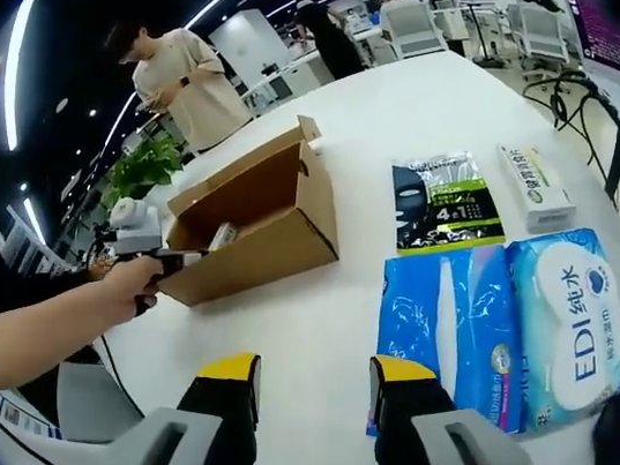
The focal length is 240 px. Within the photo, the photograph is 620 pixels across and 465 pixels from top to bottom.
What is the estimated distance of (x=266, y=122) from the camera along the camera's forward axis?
3.021ft

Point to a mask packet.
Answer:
(446, 202)

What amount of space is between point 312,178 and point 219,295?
22.0 centimetres

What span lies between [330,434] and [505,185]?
1.050 ft

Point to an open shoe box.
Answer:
[256,227]

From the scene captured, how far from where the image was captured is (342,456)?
0.135m

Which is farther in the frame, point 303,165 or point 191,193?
point 191,193

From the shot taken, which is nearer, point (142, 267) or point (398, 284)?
point (398, 284)

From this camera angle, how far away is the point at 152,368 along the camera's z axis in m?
0.325

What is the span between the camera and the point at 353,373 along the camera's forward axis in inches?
7.29

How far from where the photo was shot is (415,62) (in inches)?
25.42

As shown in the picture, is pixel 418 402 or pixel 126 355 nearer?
pixel 418 402

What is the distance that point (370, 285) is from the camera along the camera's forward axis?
0.236 metres

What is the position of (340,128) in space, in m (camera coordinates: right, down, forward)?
(0.068, -0.236, 0.513)

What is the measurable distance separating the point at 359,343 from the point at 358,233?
0.133 metres

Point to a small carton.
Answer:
[532, 186]

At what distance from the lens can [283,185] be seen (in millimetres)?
380

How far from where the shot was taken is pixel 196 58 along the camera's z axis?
90.9 cm

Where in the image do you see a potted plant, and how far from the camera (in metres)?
[141, 163], 0.695 metres

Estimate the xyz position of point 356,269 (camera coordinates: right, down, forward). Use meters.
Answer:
(0.050, 0.040, 0.258)

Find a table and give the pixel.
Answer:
(313, 324)

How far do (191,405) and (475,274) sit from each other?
0.565 ft
